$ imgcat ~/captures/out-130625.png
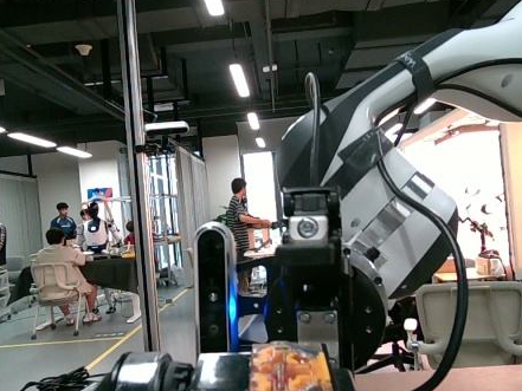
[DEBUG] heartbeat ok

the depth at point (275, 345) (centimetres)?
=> 15.3
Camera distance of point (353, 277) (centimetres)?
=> 29.7
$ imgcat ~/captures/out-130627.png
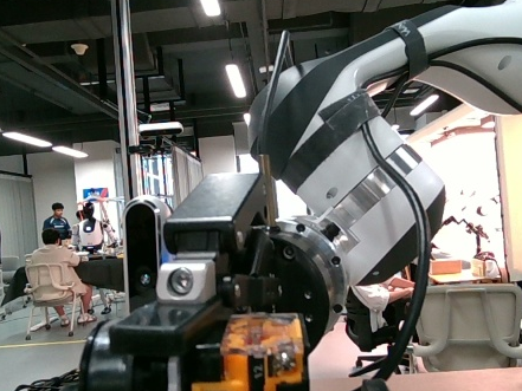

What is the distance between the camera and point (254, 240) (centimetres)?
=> 19.6
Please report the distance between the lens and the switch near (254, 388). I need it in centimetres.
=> 12.6
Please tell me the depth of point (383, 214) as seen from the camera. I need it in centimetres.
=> 31.5
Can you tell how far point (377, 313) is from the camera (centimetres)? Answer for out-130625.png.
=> 30.7
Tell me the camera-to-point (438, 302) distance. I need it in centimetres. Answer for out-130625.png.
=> 193.5
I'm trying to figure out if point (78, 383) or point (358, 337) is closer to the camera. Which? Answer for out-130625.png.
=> point (358, 337)
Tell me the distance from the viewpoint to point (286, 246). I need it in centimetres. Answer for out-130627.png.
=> 26.3
